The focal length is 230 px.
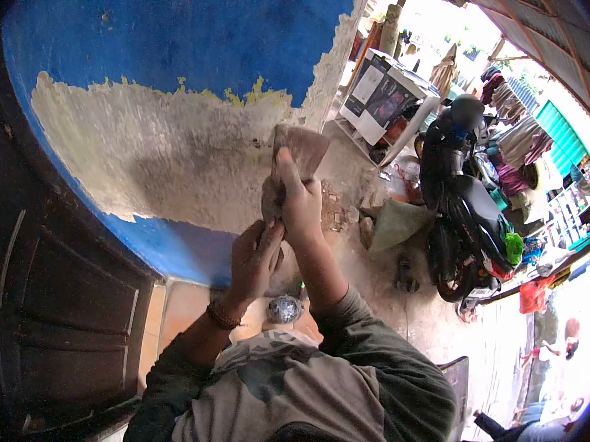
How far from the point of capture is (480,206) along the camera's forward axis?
1094 mm

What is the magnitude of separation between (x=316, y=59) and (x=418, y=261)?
68.67 inches

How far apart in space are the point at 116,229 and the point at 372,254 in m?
1.51

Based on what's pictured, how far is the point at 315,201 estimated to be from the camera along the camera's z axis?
10.72 inches

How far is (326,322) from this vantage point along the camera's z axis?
341 millimetres

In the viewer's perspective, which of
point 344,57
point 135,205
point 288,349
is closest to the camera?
point 344,57

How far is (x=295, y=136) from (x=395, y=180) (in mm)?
1926

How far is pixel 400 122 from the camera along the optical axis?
1558mm

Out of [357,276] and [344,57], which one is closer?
[344,57]

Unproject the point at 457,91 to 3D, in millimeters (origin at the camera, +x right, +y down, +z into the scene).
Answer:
(2096, -1636, 1988)

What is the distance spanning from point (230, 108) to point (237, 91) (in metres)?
0.03

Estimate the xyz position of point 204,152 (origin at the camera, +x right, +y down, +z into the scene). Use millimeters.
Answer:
(-137, -103, 314)

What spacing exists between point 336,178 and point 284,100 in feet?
5.26

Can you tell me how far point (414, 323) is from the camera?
4.639 feet

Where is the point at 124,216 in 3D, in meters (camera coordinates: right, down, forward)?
(-0.502, -0.009, 0.532)

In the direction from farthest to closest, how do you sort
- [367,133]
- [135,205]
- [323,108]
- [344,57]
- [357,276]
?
[367,133]
[357,276]
[135,205]
[323,108]
[344,57]

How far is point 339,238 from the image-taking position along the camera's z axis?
62.20 inches

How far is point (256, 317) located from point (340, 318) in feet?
3.42

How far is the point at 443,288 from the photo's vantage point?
1529 millimetres

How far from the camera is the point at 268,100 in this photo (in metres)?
0.24

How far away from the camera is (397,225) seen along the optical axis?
1.58m

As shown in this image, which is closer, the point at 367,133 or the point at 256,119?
the point at 256,119

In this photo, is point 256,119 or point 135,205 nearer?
point 256,119
